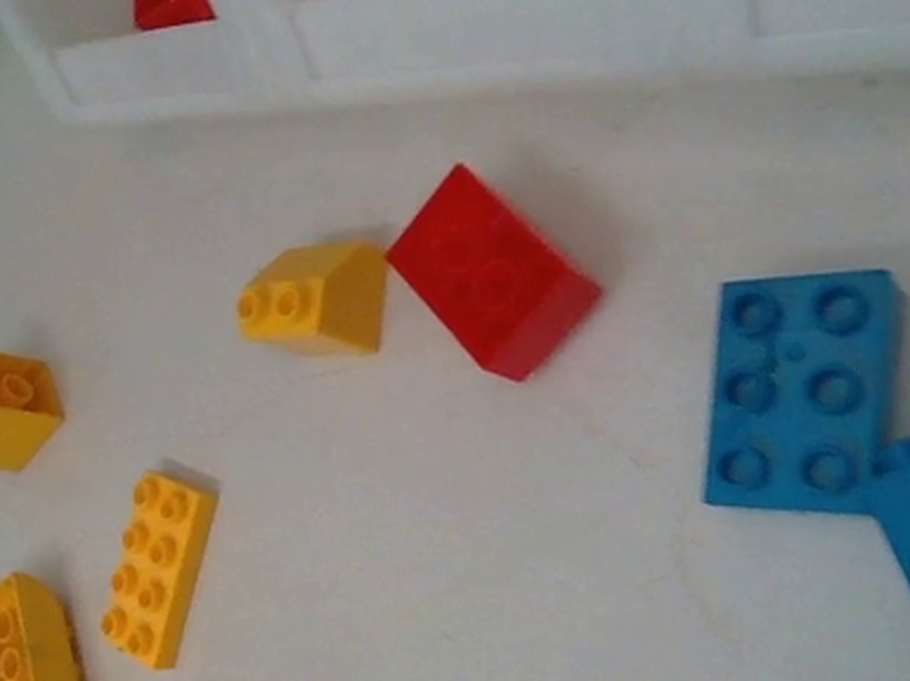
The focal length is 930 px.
**From the camera's viewpoint, should the blues located at 802,386 be moved right or left to close the sideways gap to the yellows located at 159,568?**
left

**From the camera's view, does putting your hand on the right side of the blues located at 802,386 and pushing move the blues located at 802,386 toward the yellows located at 159,568?**
yes

**A horizontal line sweeps down the photo from the top edge. Which of the blues located at 802,386 or the yellows located at 159,568 does it touch first?**
the blues

**Suppose we store range-from-camera for the blues located at 802,386 and the yellows located at 159,568. Which gets the minimum of the two ranges, the blues located at 802,386 or the yellows located at 159,568?**
the blues

